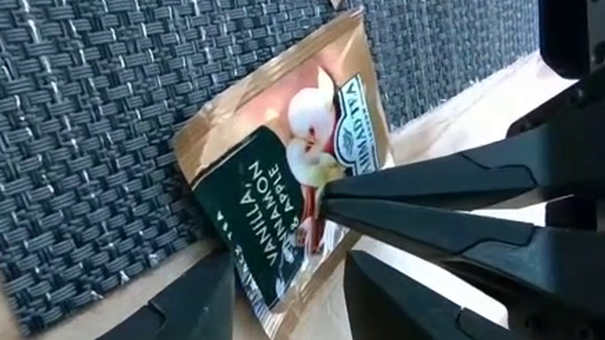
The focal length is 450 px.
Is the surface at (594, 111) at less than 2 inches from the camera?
no
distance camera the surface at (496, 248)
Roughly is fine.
4 inches
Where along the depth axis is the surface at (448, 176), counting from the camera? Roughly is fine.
5 inches
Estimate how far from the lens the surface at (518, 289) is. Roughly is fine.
5 inches
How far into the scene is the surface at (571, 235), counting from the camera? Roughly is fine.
4 inches
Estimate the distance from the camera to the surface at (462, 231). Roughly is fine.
4 inches
